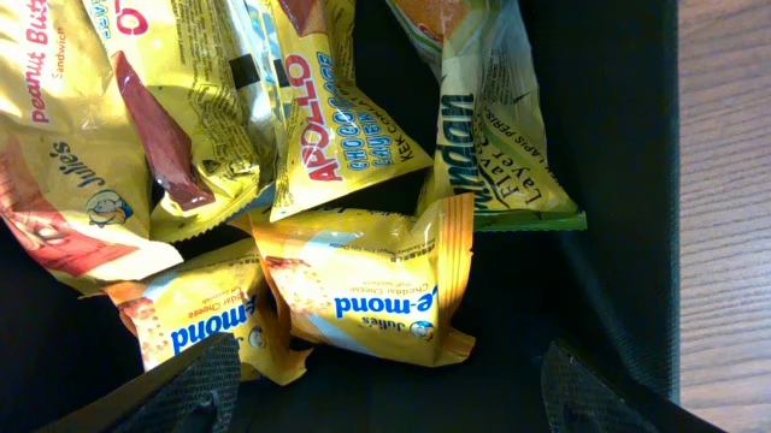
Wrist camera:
Question: How far does the hand have to reach forward to get level with the yellow packet at (201, 300)?
A. 8 centimeters
B. 1 centimeter
C. 2 centimeters
D. 4 centimeters
Answer: D

Question: Is the arm lined up on the yellow packet at (201, 300), give or take 5 centimeters?
A. Yes
B. No
Answer: B

Question: In which direction and by how much should the end effector translate sideways to align with the green packet at (490, 164)?
A. right 3 centimeters
B. left 3 centimeters
Answer: A

Question: Is the gripper going to be short of the green packet at (490, 164) even after moving 7 centimeters in the direction it points?
A. No
B. Yes
Answer: A

